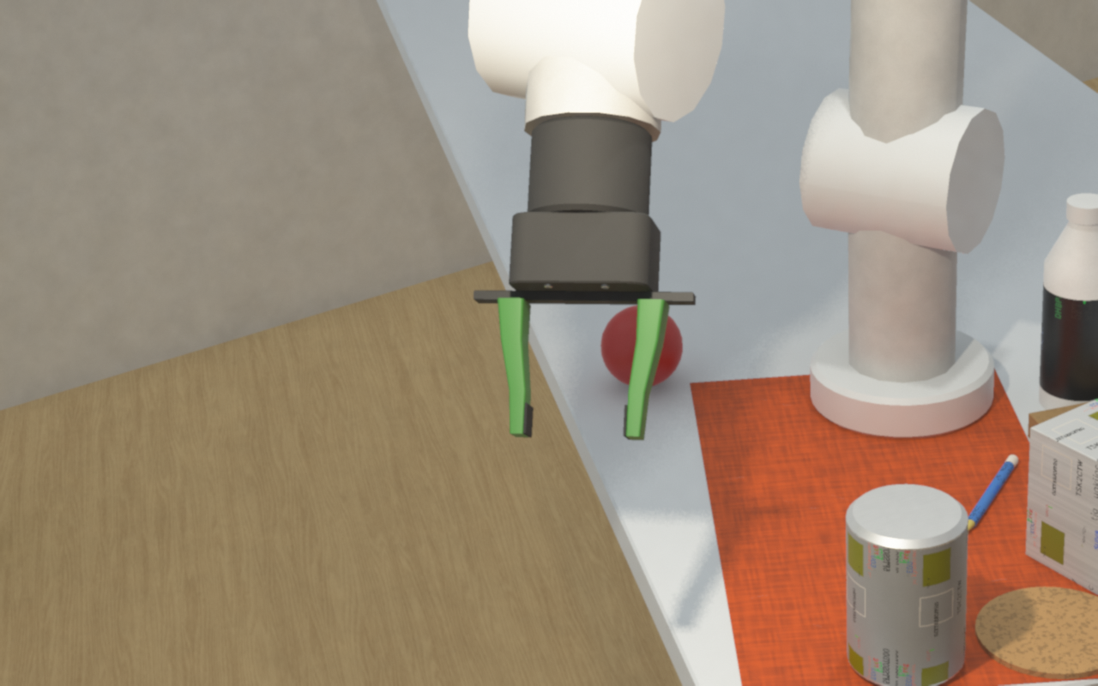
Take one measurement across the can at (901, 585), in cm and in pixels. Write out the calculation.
True span ~ 7.2 cm
Edges: (847, 585), (966, 585)
Span in pixels = 966 - 847 = 119 px
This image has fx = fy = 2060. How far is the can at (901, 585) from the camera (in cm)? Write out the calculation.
Distance = focal length * true span / span in pixels = 2060 * 7.2 / 119 = 124.6 cm
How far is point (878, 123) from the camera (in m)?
1.50
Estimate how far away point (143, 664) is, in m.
2.99
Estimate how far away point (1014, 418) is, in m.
1.59
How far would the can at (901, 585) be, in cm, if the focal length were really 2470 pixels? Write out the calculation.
Distance = focal length * true span / span in pixels = 2470 * 7.2 / 119 = 149.4 cm
